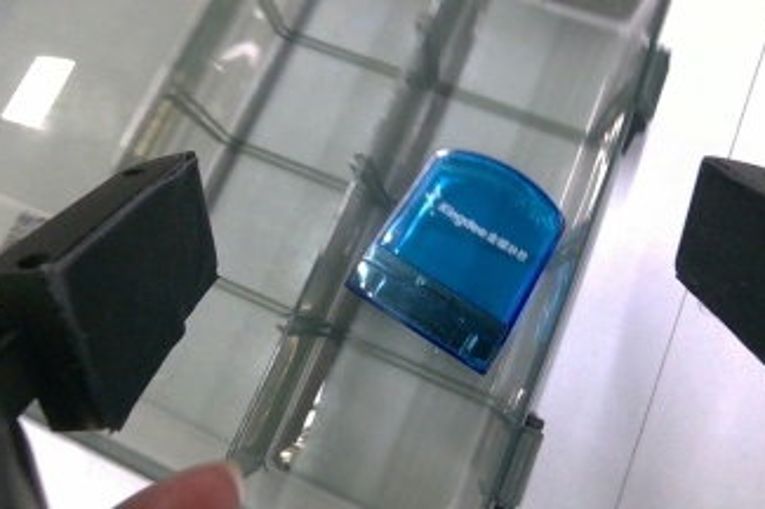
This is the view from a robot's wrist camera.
Of the compartment box and the card reader, which is a longer way from the camera? Format: JSON Answer: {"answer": "compartment box"}
Estimate the card reader's real width, not how big it looks in the image. Use m. Format: JSON Answer: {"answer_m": 0.048}
how far between the card reader located at (455, 253) and the compartment box located at (267, 86)
Use m. Format: JSON Answer: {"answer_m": 0.103}
